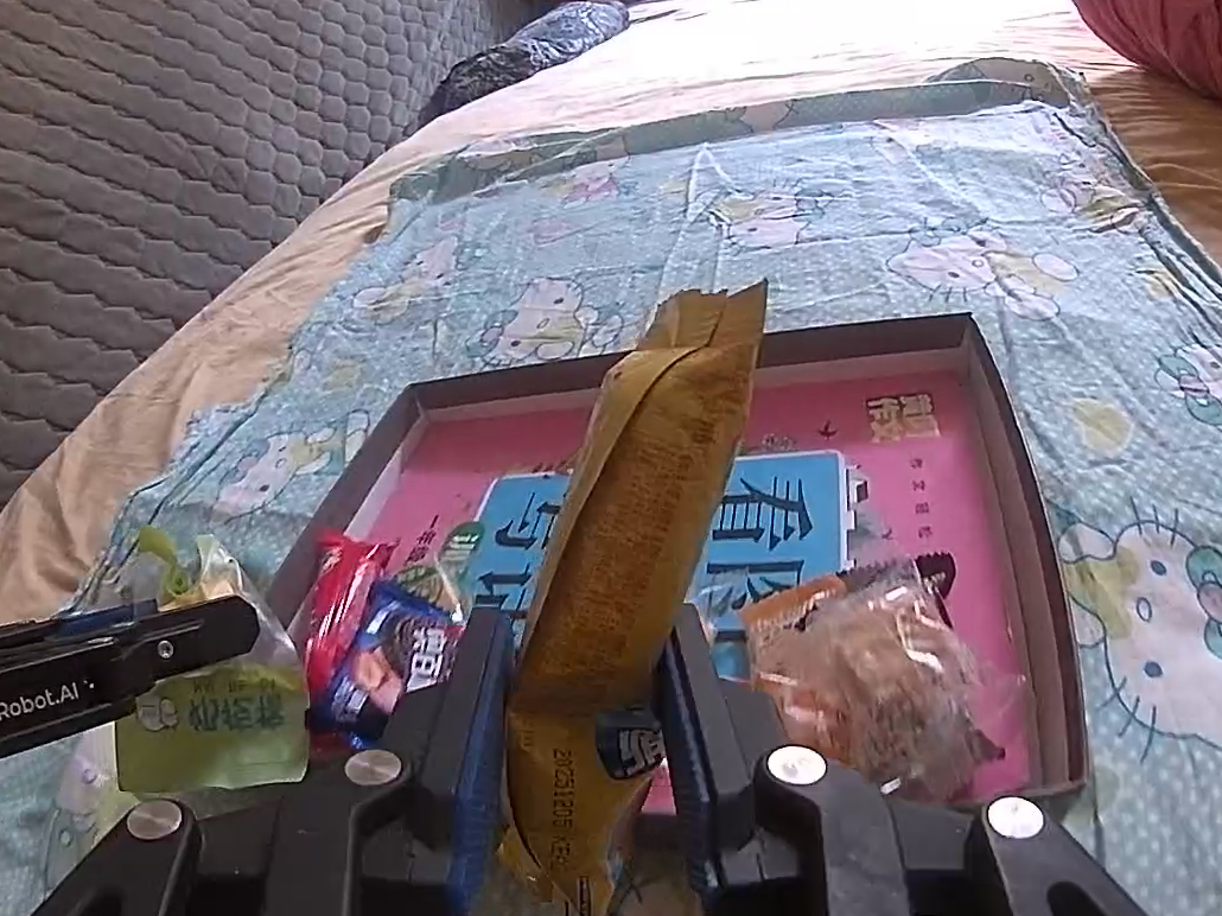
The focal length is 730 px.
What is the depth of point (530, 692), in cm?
10.9
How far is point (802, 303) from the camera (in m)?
0.400
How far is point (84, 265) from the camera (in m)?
0.625
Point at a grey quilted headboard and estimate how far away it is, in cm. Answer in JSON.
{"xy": [45, 142], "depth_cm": 58.0}
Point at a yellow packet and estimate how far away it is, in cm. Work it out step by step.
Location: (670, 409)
Opposite edges: (538, 577), (675, 612)
Size in the image = √((675 - 538)² + (612 - 577)²) = 141 px
Physical size ≈ 2.1 cm
Distance = focal length · physical size / size in the image = 730 · 2.1 / 141 = 10.9 cm
